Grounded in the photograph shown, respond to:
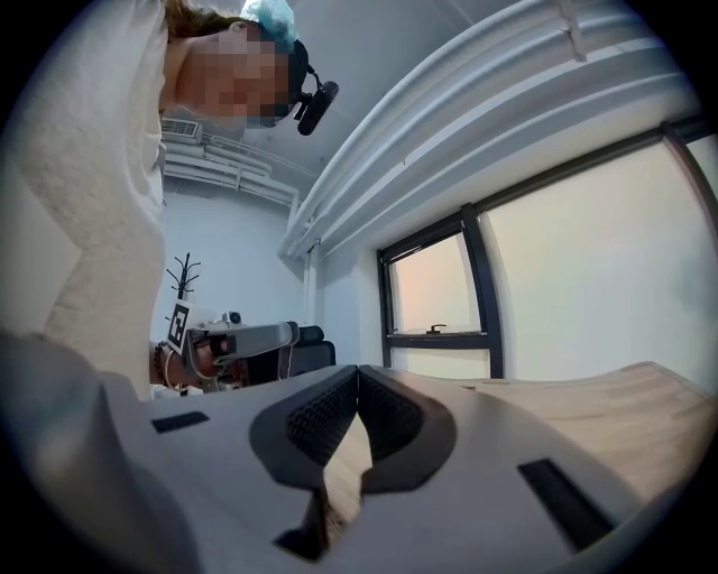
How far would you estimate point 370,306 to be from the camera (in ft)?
4.975

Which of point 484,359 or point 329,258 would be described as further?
point 329,258

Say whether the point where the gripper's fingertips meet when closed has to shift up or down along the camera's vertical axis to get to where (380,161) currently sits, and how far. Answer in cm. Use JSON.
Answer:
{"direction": "up", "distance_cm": 79.5}

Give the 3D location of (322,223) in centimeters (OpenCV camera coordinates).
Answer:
(-33.5, -54.1, 155.3)

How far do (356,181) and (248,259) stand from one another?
1.684m

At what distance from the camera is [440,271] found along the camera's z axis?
1.241m

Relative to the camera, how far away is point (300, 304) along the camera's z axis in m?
2.244

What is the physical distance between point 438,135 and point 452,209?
51.8 cm

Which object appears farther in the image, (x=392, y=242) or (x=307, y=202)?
(x=392, y=242)

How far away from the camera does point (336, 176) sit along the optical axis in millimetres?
1032

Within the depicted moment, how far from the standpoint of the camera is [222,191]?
73.25 inches

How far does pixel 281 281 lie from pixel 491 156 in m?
2.418

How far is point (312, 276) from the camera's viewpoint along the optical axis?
6.314 ft

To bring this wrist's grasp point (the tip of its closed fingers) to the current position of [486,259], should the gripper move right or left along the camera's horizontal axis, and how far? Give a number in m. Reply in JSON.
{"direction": "right", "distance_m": 0.798}

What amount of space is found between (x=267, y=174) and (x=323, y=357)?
2.243m

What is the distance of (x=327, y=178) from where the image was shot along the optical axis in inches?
41.30

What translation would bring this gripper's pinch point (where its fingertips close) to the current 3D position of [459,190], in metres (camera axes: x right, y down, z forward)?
(0.637, -0.611, 0.772)

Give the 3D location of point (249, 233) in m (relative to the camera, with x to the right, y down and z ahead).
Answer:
(-1.453, -0.625, 2.007)

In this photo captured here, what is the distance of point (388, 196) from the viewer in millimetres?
1281

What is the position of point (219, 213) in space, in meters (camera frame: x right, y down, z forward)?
(-1.840, -0.887, 1.790)

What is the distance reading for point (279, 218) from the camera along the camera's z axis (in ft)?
7.666

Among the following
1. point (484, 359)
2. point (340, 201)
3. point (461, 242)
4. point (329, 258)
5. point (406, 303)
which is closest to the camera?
point (484, 359)

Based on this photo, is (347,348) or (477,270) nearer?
(477,270)

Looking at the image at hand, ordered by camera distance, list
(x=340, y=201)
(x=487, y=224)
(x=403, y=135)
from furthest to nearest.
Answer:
(x=340, y=201) → (x=487, y=224) → (x=403, y=135)

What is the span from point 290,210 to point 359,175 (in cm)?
182.5

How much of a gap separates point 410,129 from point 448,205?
56.5 cm

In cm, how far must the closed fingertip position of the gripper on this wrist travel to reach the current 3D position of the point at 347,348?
152.5
